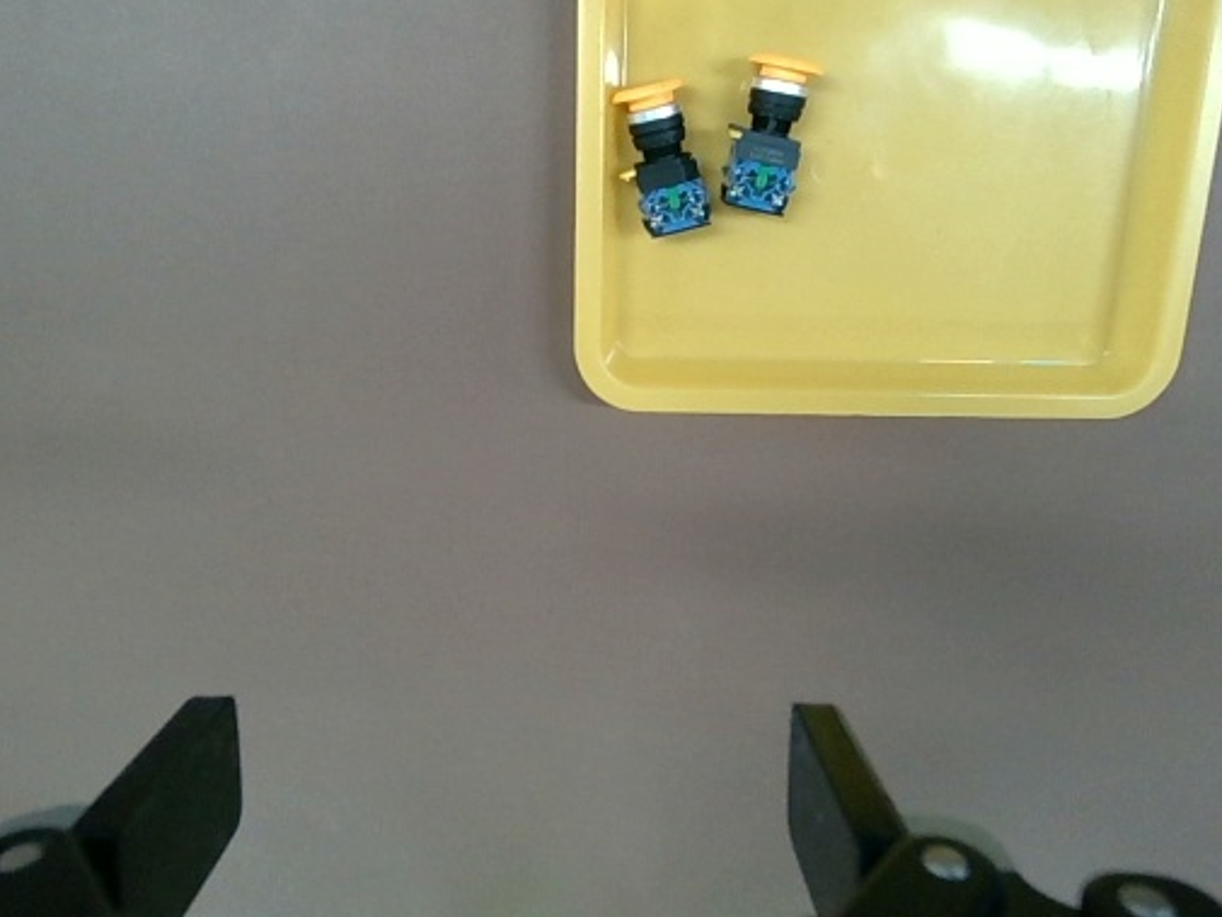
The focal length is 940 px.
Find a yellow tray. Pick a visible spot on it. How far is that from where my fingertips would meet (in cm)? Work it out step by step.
Where the fingertips would meet: pixel (522, 724), depth ≈ 16.4 cm
Yellow tray: pixel (978, 252), depth ≈ 52.5 cm
Ahead = object depth − fingertip depth = 52.5 − 16.4 = 36.1 cm
Right of the fingertips ≈ 23.3 cm
Down from the fingertips ≈ -13.3 cm
Straight-line distance = √(ahead² + right² + down²) = √(36.1² + 23.3² + (-13.3)²) = 45.0 cm
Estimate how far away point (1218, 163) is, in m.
0.509
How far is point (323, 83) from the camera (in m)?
0.506
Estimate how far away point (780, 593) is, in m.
0.574
